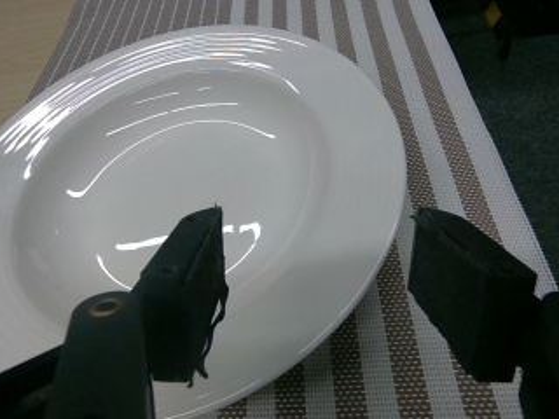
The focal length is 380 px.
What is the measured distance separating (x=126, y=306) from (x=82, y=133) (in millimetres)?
182

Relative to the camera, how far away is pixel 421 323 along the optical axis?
153mm

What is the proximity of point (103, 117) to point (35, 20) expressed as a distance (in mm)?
220

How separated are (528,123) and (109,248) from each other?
1.17 meters

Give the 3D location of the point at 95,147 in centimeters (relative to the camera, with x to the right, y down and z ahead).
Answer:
(-10.6, -3.6, 21.9)

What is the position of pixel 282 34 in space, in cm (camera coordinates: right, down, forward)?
(0.2, -10.1, 21.8)

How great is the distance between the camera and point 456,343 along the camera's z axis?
7.5 centimetres

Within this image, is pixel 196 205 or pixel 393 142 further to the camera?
pixel 196 205

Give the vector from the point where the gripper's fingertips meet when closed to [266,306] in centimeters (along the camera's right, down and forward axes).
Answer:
(-1.5, 2.8, 2.5)

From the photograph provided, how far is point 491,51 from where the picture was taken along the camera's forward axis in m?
1.21

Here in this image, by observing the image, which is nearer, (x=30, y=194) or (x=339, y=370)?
(x=339, y=370)

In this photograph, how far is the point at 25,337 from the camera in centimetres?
14.5

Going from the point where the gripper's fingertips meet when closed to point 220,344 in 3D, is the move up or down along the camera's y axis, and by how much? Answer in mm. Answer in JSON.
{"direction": "down", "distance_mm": 40}

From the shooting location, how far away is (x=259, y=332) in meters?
0.13

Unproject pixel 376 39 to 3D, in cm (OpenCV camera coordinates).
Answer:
(6.7, -11.7, 25.9)

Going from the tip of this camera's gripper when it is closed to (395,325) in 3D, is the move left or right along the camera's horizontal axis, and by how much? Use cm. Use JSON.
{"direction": "right", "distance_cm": 3.7}

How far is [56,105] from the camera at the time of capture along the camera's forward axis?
21.7 cm

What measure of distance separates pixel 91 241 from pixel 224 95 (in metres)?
0.11

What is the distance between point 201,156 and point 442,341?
15.3 cm

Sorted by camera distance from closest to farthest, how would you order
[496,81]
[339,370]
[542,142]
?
1. [339,370]
2. [542,142]
3. [496,81]

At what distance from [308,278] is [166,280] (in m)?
0.08

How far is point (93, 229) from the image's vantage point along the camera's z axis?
0.20m

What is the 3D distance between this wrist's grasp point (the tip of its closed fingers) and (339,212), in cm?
4.2

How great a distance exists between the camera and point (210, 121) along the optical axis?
23.0cm

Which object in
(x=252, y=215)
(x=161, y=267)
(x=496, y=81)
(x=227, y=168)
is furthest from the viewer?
(x=496, y=81)

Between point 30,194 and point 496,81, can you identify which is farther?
point 496,81

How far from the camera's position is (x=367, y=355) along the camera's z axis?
150 mm
